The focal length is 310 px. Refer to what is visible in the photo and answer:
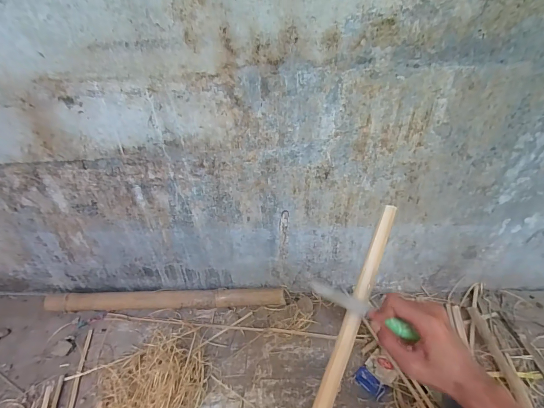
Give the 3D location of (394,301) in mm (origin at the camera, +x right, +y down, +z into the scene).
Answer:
(145, 116, 370)

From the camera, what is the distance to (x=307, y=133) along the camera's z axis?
0.790 metres

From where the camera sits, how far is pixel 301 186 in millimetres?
890

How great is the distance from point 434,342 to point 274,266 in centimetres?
78.8

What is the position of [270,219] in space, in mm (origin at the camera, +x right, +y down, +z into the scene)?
(-4, 48, 970)

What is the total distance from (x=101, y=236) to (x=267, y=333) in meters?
0.646

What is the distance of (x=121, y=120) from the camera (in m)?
0.781

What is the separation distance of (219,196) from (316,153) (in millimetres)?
307

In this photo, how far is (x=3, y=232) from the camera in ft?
3.400

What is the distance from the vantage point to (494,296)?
45.20 inches

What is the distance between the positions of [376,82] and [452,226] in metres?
0.546

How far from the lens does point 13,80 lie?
72.3cm

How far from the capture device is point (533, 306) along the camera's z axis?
1.091m

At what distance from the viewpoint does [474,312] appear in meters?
1.034

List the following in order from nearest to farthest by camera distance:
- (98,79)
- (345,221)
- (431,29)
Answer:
(431,29)
(98,79)
(345,221)

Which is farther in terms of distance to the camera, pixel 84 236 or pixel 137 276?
pixel 137 276

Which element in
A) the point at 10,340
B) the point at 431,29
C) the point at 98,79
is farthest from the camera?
the point at 10,340

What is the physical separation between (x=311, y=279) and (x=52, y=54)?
3.247ft

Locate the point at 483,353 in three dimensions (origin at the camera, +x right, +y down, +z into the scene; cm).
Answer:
(65.5, 46.4, 97.1)

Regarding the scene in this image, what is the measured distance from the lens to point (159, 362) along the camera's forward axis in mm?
908

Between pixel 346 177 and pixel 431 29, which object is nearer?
pixel 431 29

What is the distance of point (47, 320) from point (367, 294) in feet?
4.135

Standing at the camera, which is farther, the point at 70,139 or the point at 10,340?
the point at 10,340
